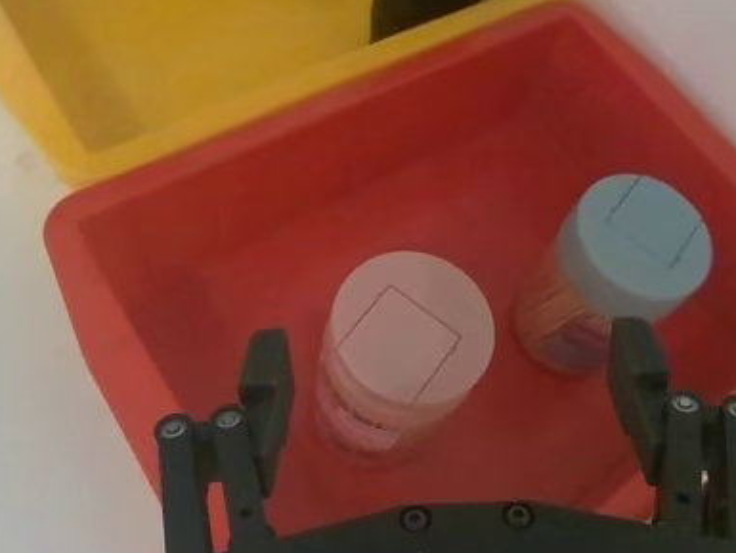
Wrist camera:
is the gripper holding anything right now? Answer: no, its jaws are open and it isn't holding anything.
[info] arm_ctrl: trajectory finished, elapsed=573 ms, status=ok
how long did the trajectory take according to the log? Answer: the log says it took 573 ms.
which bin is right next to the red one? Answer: a yellow bin is right next to the red one.
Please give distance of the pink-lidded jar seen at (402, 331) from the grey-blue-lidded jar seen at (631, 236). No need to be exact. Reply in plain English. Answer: Going straight from the pink-lidded jar seen at (402, 331) to the grey-blue-lidded jar seen at (631, 236) covers 87 mm.
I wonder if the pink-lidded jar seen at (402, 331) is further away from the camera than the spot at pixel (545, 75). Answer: No
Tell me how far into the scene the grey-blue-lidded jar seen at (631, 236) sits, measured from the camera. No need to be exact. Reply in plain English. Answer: From the viewpoint of this photo, the grey-blue-lidded jar seen at (631, 236) is 247 mm away.
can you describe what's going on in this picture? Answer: a dark gripper with open jaws is reaching over a red bin that has two small containers standing in it, one with a pink lid and one with a grey-blue lid. part of a yellow bin shows at the top left, and the surface around them is whitish.
